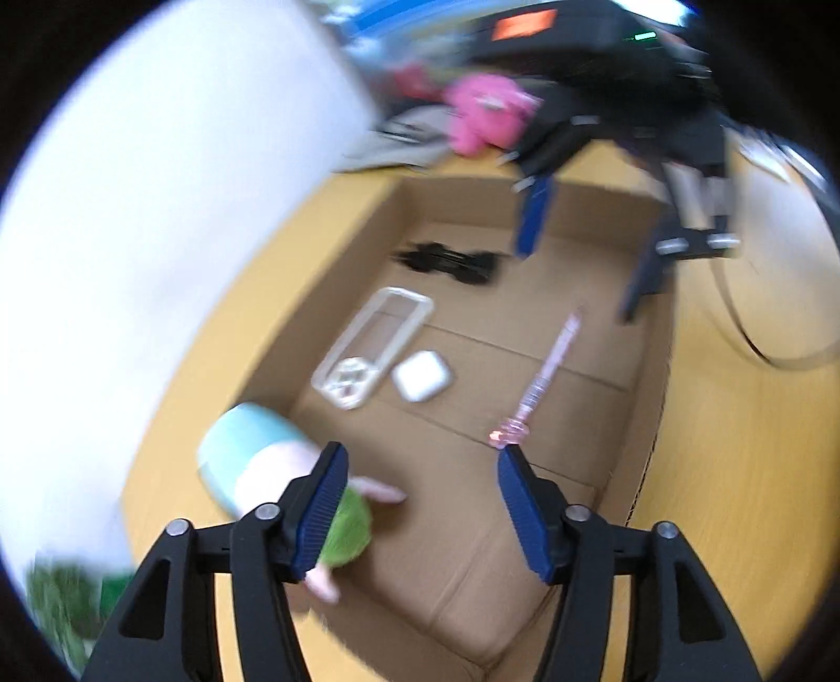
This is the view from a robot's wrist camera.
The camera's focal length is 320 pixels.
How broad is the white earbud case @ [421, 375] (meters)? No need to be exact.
0.05m
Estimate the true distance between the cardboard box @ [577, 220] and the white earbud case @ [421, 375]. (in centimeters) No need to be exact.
25cm
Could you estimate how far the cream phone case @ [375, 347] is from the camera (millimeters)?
357mm
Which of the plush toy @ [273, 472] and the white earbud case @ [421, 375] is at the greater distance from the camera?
the white earbud case
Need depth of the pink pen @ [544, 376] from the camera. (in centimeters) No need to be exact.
27cm
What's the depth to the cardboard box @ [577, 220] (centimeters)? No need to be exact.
31cm
